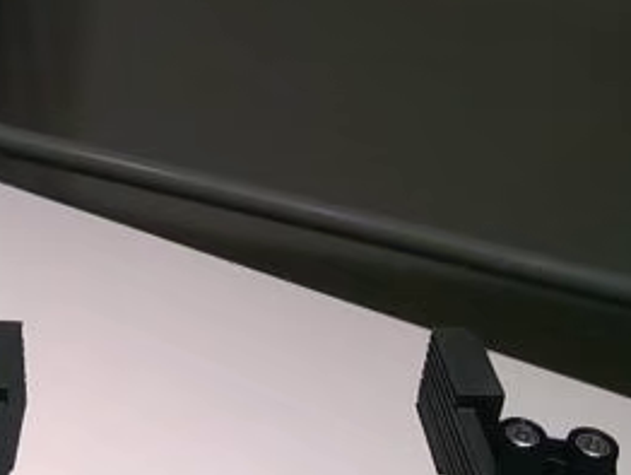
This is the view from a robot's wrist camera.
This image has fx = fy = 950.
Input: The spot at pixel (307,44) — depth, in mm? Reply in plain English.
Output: The range from the camera to the spot at pixel (307,44) is 861 mm.
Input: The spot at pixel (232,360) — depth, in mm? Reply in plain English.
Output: The range from the camera to the spot at pixel (232,360) is 372 mm.
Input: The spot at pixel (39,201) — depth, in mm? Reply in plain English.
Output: The range from the camera to the spot at pixel (39,201) is 437 mm.
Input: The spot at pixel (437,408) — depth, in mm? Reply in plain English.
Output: The range from the camera to the spot at pixel (437,408) is 177 mm.
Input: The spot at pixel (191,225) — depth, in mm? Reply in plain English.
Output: The range from the camera to the spot at pixel (191,225) is 953 mm.
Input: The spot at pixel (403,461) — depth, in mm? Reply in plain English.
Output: The range from the camera to the spot at pixel (403,461) is 346 mm.
